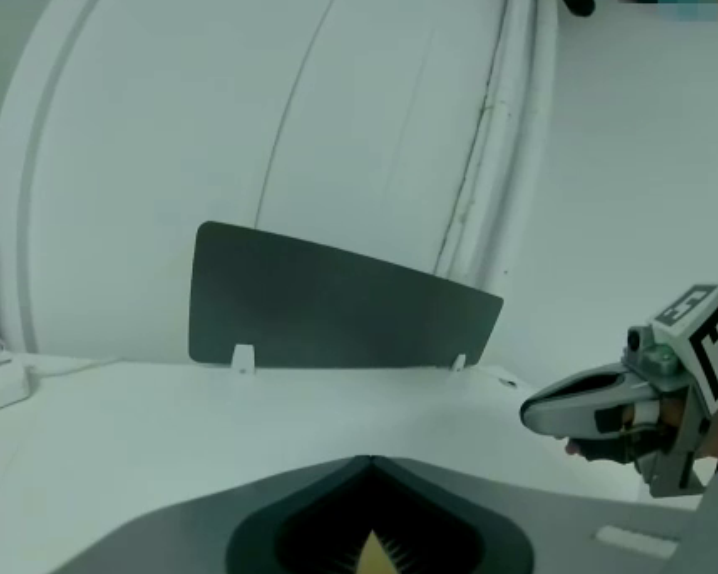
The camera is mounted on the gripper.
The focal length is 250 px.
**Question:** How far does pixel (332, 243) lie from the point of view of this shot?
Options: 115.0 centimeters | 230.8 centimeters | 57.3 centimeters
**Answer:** 57.3 centimeters

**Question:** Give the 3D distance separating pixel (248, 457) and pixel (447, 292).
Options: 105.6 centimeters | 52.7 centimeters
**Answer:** 52.7 centimeters

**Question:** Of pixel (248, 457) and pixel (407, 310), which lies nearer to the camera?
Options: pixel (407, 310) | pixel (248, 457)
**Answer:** pixel (248, 457)

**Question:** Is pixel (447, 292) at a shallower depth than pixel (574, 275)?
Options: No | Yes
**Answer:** Yes

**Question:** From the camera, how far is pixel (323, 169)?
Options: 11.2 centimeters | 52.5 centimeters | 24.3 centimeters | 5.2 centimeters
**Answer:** 52.5 centimeters

